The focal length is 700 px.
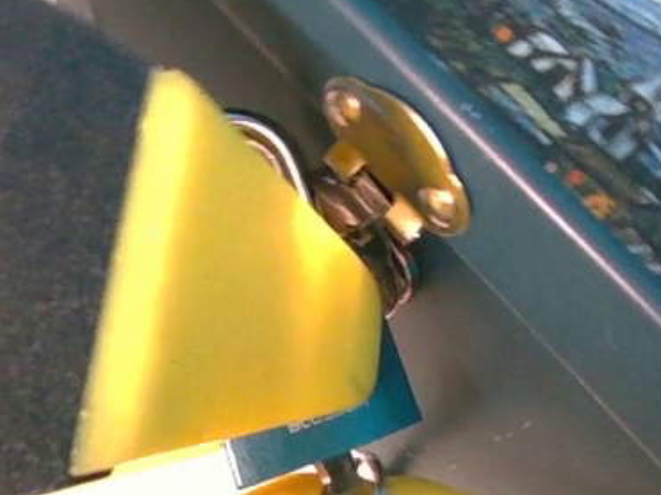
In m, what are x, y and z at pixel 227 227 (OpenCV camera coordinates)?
(-0.009, -0.002, 0.060)

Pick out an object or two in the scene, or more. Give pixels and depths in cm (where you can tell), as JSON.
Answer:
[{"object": "padlock", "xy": [307, 438], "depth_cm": 8.1}, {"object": "box", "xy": [628, 48]}, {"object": "brass-coloured hasp", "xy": [387, 162]}]

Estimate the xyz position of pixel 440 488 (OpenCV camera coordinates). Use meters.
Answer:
(0.013, 0.029, 0.084)

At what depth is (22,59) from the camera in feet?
0.186

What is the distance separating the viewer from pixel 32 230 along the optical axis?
52 mm

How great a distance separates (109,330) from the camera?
5.2 cm

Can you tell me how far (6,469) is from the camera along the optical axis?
0.048 m

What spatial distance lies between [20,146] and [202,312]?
19 millimetres

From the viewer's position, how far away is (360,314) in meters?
0.077

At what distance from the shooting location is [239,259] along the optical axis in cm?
6.1

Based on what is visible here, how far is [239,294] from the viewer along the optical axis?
60mm

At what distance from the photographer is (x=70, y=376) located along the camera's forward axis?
50mm
